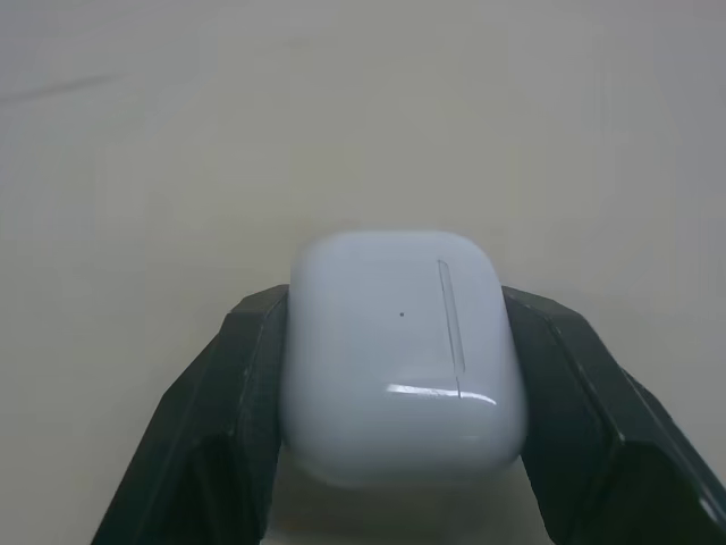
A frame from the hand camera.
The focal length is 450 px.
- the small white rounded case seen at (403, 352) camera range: 8 cm.
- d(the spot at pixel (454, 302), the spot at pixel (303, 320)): 3 cm.
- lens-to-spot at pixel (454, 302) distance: 8 cm.
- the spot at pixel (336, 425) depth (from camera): 7 cm.
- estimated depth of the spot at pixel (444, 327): 8 cm.
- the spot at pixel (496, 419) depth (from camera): 7 cm.
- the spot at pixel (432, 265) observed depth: 9 cm.
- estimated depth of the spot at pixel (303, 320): 8 cm.
